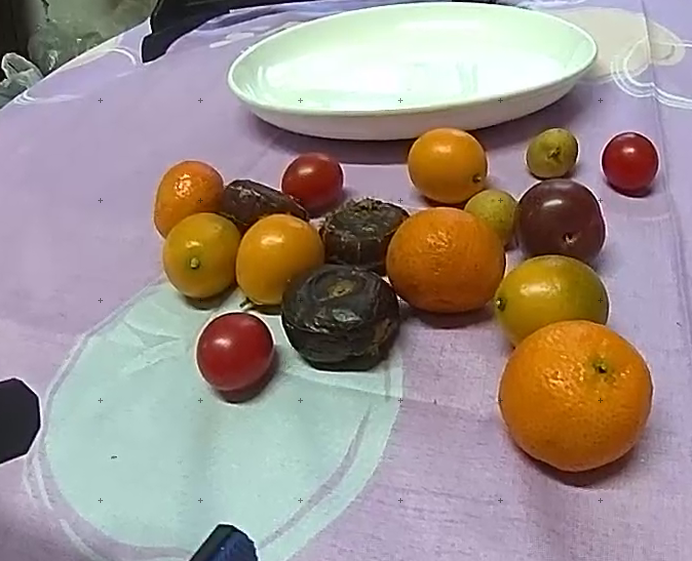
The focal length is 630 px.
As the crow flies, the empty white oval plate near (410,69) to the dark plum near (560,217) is 26.1cm.
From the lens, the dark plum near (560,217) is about 24.2cm away.
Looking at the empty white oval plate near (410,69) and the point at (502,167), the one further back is the empty white oval plate near (410,69).
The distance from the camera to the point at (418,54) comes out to 48.5cm.
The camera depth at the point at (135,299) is 29.5cm.
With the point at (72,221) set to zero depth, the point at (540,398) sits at -20.6cm.
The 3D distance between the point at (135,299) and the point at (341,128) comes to 14.5cm.
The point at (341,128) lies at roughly 35.0cm from the camera.
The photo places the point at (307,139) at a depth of 39.6cm.
